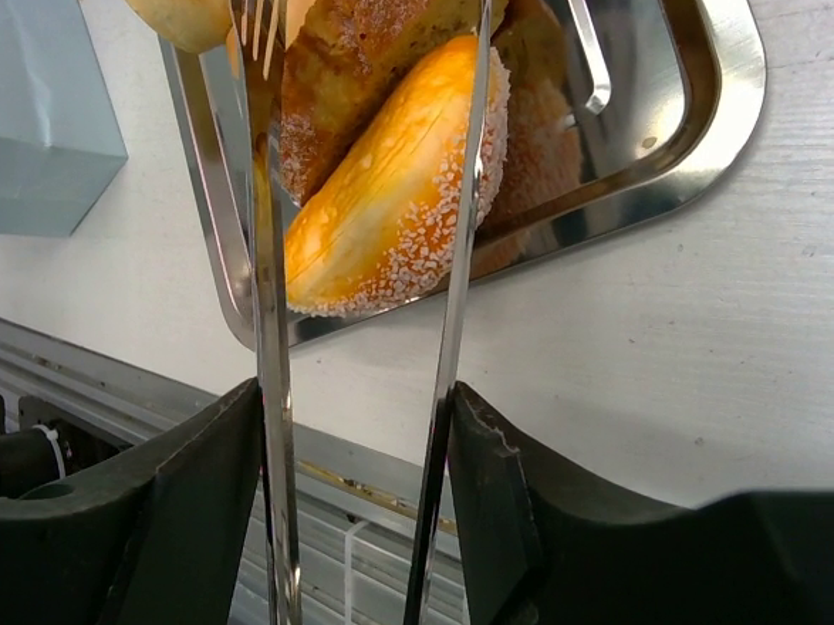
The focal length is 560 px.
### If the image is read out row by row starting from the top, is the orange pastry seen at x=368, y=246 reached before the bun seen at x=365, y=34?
no

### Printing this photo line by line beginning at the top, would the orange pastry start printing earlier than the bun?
no

